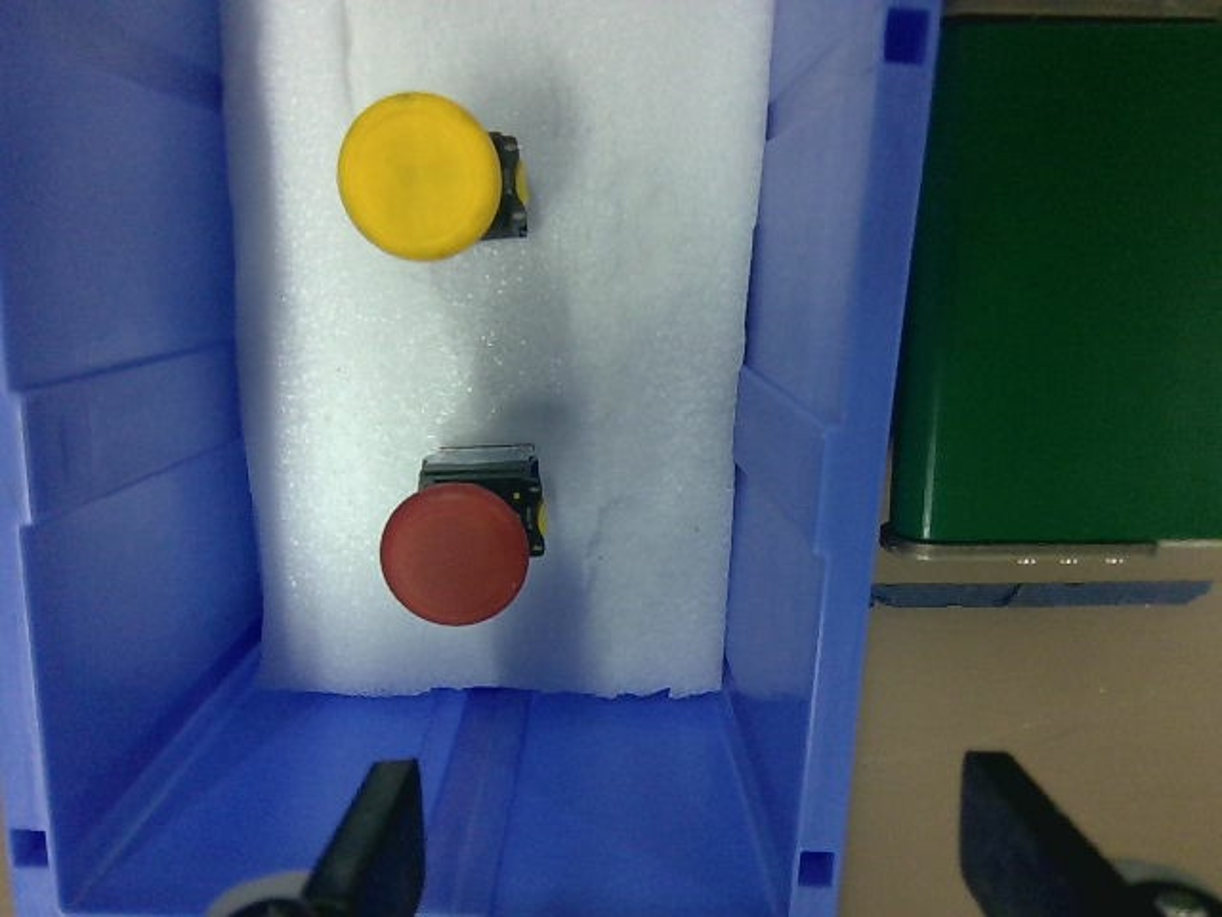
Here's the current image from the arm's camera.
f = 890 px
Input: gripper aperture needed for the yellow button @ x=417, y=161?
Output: 0.038 m.
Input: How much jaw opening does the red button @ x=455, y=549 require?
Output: 0.038 m.
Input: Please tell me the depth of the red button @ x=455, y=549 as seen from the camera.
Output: 0.228 m.
